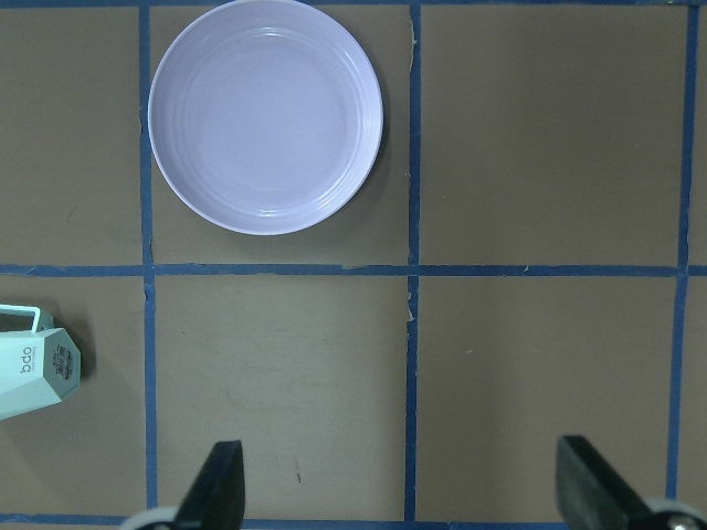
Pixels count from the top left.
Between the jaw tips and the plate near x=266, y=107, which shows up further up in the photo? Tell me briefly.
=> The plate near x=266, y=107 is further up in the photo.
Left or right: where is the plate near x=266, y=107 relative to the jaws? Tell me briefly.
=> Looks like left.
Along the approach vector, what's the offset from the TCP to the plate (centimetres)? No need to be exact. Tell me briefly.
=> 32 cm more.
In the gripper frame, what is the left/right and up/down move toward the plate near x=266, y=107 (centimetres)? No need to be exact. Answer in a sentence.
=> Move the gripper 10 cm left and 17 cm up.
